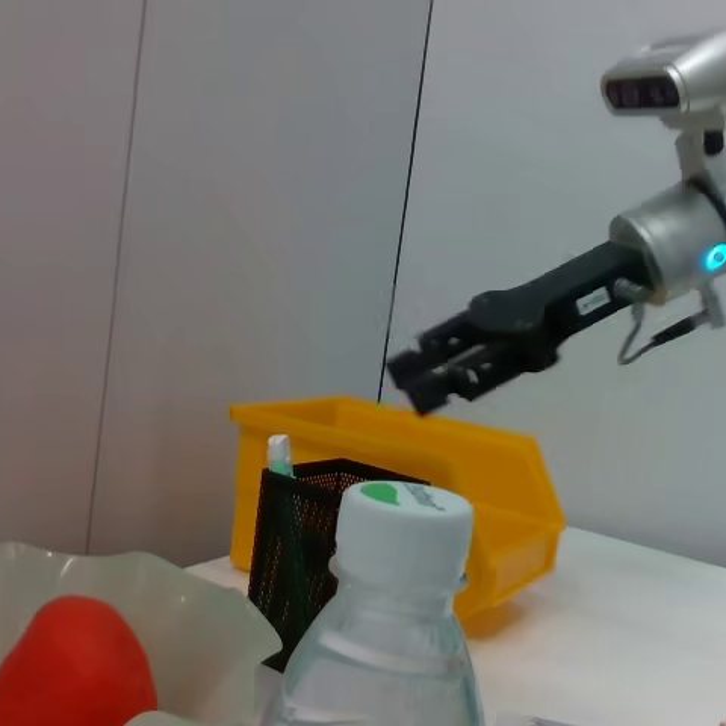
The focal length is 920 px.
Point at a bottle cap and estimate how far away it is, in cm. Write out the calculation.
Pixel: (403, 533)
Edge pixels: (338, 525), (468, 545)
Apparent size = sqrt((468 - 338)**2 + (545 - 525)**2) = 132 px
True size ~ 3.1 cm
Distance = focal length * true size / apparent size = 920 * 3.1 / 132 = 21.6 cm
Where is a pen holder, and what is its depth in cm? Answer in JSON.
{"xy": [292, 581], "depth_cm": 50.6}
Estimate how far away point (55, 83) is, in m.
0.563
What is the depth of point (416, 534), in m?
0.206
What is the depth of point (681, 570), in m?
0.814
